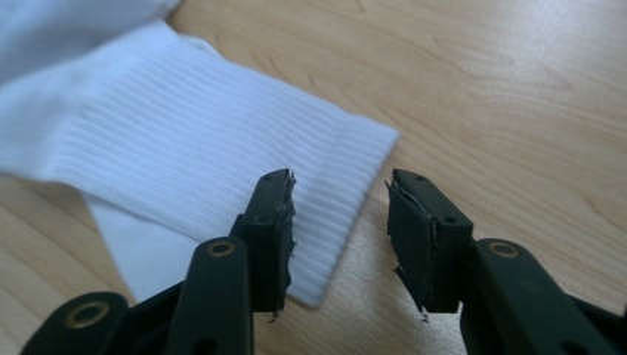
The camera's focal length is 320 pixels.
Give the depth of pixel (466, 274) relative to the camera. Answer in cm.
About 7.0 centimeters.
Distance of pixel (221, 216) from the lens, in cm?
About 9.6 centimeters.
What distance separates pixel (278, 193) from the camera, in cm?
About 8.3 centimeters.
